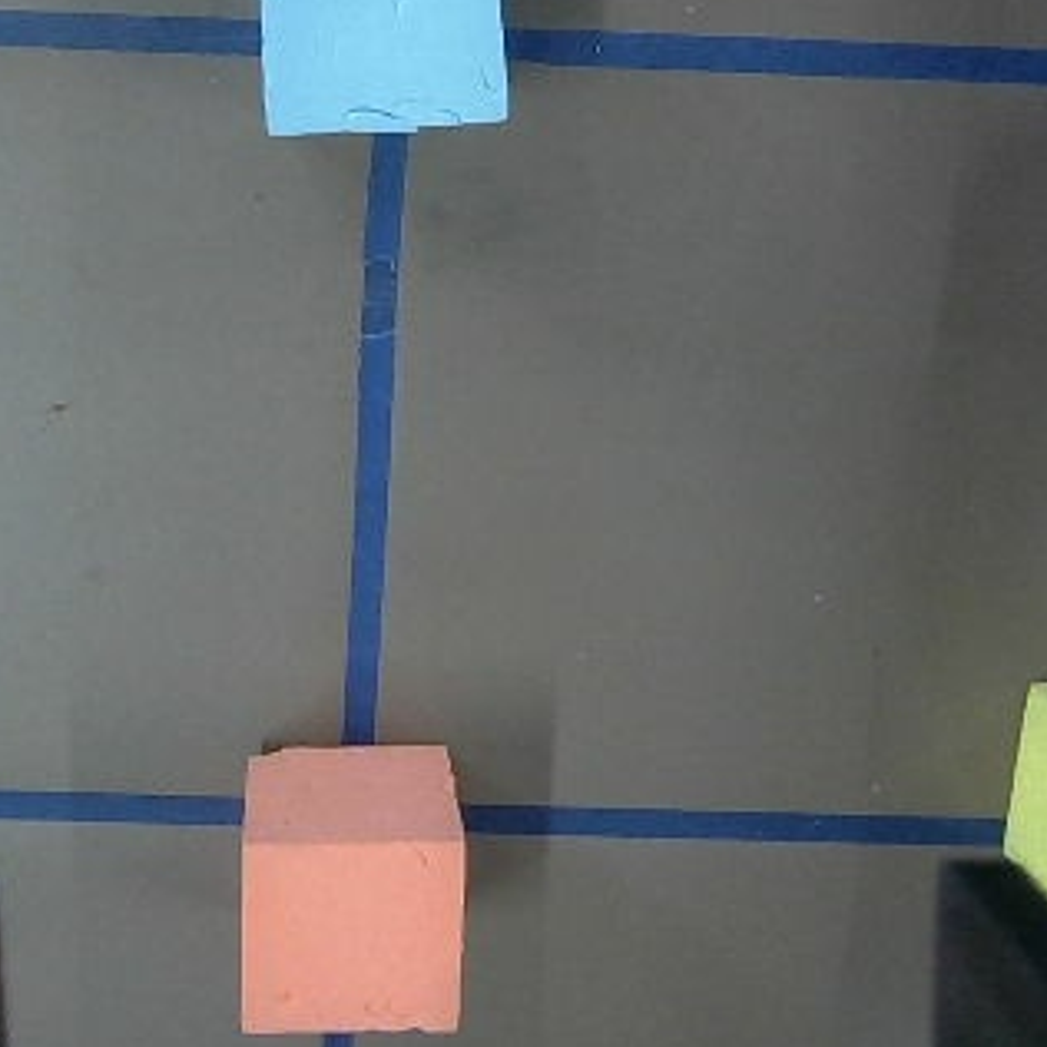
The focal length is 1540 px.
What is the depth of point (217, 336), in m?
0.45
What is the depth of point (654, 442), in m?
0.46
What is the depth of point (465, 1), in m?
0.37
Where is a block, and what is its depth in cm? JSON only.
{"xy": [349, 826], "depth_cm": 42.7}
